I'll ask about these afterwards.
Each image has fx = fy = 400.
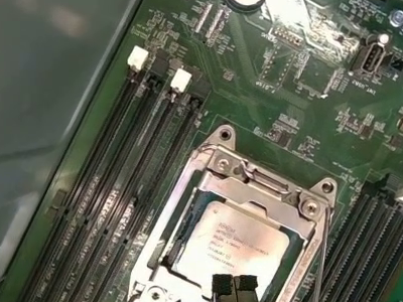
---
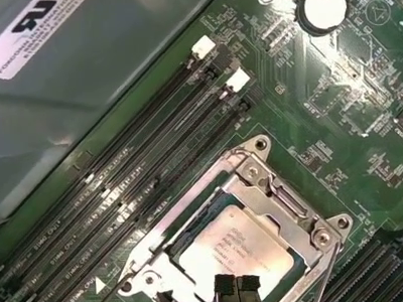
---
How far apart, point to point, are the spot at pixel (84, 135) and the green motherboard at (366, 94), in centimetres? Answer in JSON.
{"result_cm": 13.7}

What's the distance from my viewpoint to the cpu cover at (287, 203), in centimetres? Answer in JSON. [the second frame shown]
{"result_cm": 18.7}

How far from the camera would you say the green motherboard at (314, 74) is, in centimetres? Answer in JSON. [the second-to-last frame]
{"result_cm": 18.8}

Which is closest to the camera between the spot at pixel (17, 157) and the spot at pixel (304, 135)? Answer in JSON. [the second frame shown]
{"result": "spot at pixel (17, 157)"}

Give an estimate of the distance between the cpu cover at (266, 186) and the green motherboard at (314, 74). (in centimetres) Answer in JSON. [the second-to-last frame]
{"result_cm": 5.8}

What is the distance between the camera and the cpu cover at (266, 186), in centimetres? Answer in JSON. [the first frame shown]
{"result_cm": 18.6}

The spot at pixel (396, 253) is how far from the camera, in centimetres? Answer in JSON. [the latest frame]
{"result_cm": 18.4}

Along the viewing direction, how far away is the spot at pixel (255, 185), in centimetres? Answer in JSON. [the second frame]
{"result_cm": 18.7}

